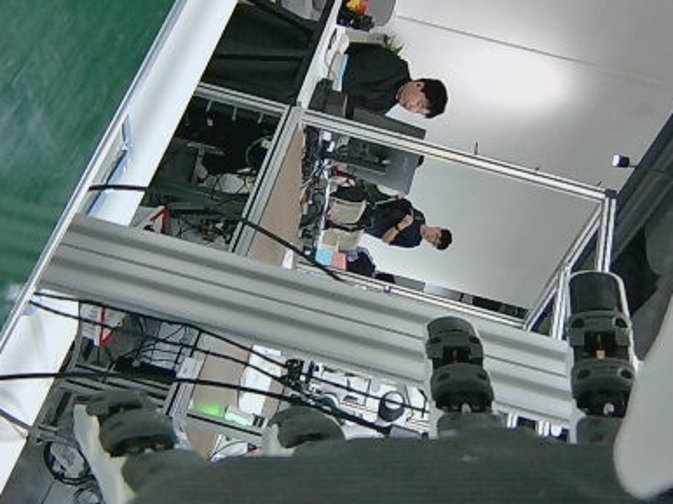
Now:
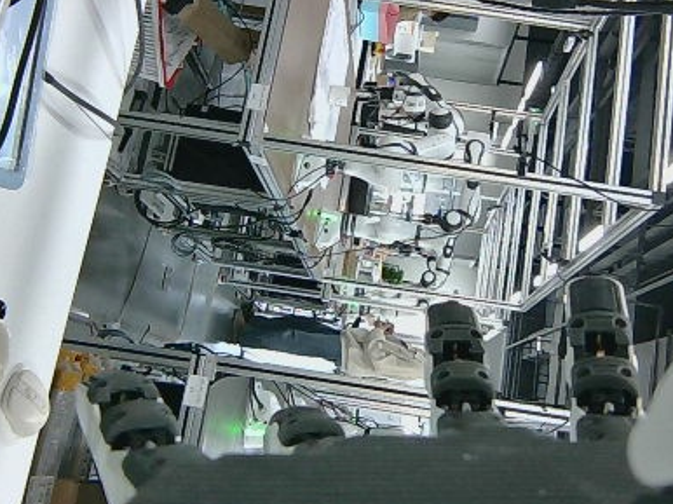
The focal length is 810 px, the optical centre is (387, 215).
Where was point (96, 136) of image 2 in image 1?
[11, 438]
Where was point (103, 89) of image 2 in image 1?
[29, 393]
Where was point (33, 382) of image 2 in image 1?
out of view
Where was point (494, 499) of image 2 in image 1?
on the gripper
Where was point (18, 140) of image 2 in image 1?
out of view
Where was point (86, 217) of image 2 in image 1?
out of view
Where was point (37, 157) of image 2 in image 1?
out of view
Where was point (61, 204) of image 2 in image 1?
out of view
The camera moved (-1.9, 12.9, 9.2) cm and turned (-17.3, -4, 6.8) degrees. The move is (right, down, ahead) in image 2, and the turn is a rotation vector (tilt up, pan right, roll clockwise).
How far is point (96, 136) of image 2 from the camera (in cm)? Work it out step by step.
Same point in image 1: (11, 438)
Lens distortion: small
Without the rotation = (11, 438) rotated by (17.3, 4, -6.8) degrees = (105, 222)
Parallax in y = 222 - 136 = 86 px
Pixels from centre = 222 - 215 = 7 px
Depth = (focal length · move down - pixels from centre · move ahead) / parallax = (810 · 12.9 - 7 · 9.2) / 86 = (10449 - 64.4) / 86 = 10384.6 / 86 = 120.8 cm
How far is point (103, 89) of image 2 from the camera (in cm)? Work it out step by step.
Same point in image 1: (29, 393)
Lens distortion: small
Without the rotation = (29, 393) rotated by (17.3, 4, -6.8) degrees = (111, 180)
Parallax in y = 180 - 89 = 91 px
Pixels from centre = 180 - 215 = -35 px
Depth = (focal length · move down - pixels from centre · move ahead) / parallax = (810 · 12.9 - (-35) · 9.2) / 91 = (10449 - (-322)) / 91 = 10771 / 91 = 118.4 cm
